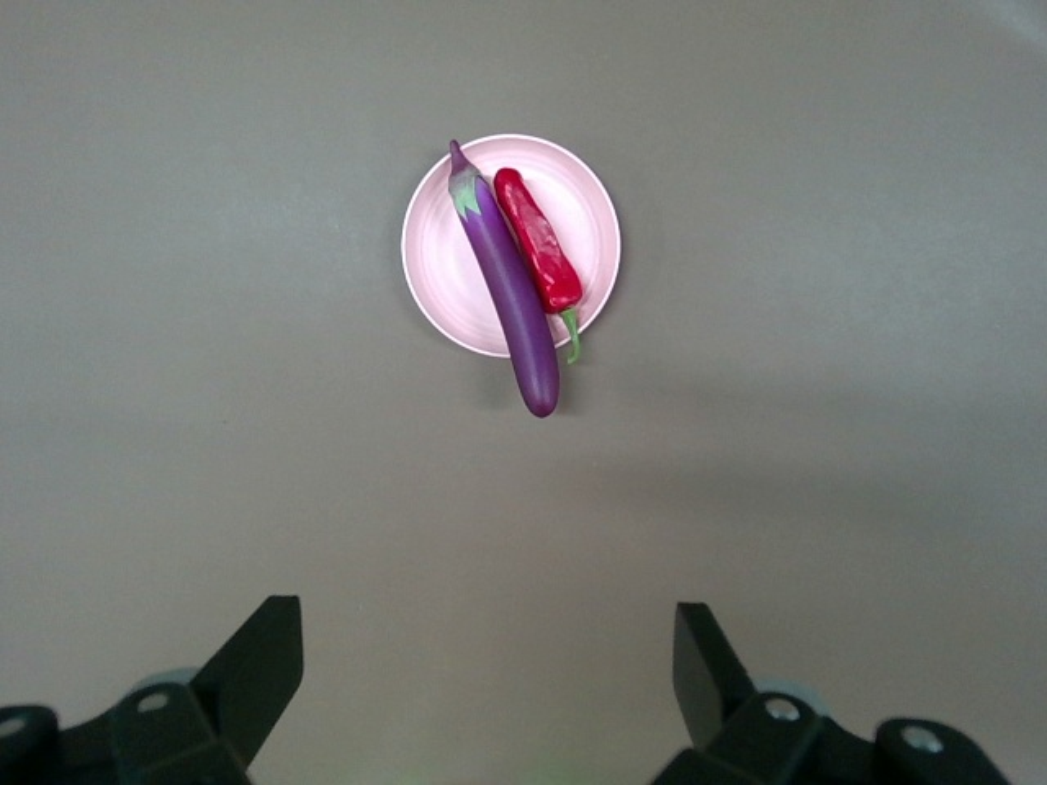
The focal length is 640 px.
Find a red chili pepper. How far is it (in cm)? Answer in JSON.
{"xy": [553, 277], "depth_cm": 55.3}
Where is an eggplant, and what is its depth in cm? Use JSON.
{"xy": [507, 277], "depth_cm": 54.4}
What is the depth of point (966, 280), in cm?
59.8
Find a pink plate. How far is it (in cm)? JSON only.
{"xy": [442, 270], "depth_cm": 59.7}
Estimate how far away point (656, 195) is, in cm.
59.1
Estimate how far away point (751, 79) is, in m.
0.57
